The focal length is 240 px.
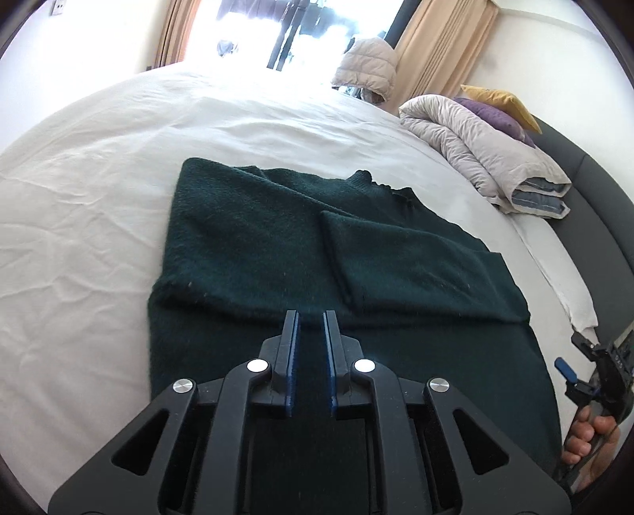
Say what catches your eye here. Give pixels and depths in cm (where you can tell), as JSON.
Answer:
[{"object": "dark green sweater", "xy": [254, 246], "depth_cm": 16.2}, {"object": "dark headboard", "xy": [594, 190]}, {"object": "white bed sheet", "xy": [79, 222]}, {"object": "folded grey duvet", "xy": [484, 159], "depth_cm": 76.2}, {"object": "beige jacket", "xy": [369, 63], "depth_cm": 150.8}]

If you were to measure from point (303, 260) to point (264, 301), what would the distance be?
1.84 inches

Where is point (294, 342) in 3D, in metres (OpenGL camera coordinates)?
(-0.007, -0.035, -0.095)

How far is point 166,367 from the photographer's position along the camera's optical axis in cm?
9.5

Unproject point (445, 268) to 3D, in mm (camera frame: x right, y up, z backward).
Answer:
(143, -15, -235)

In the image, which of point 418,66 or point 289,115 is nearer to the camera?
point 289,115

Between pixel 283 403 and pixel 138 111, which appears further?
pixel 138 111

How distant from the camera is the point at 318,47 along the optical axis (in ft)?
7.478

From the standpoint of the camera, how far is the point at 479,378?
0.542ft

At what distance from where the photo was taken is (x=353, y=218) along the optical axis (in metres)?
0.218

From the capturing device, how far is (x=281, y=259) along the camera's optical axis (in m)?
0.166

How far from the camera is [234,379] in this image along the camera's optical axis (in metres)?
0.067

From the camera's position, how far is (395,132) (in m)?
0.812

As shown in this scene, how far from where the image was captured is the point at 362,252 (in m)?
0.195

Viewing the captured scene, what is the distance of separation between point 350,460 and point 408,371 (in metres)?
0.077

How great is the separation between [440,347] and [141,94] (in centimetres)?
60.0

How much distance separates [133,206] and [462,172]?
1.106 metres
